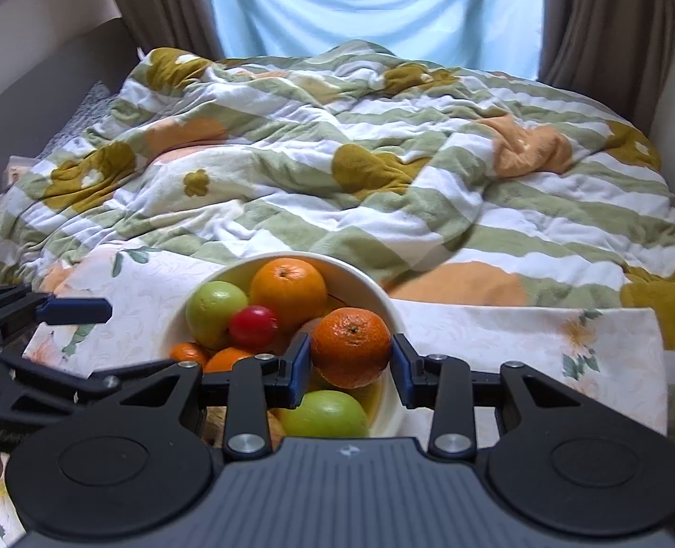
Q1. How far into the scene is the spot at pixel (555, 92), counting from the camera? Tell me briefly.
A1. 78.7 cm.

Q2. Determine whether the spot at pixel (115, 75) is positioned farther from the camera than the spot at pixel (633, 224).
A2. yes

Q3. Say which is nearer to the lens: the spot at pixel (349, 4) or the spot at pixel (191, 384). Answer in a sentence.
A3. I'd say the spot at pixel (191, 384).

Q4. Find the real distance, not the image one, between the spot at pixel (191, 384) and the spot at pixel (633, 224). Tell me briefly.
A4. Close to 71.7 cm.

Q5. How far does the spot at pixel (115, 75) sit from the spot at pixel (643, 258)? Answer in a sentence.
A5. My estimate is 182.4 cm.

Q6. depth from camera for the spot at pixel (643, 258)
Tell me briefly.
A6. Maybe 44.5 cm.

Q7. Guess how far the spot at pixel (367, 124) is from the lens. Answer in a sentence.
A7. The camera is 77.4 cm from the spot at pixel (367, 124).

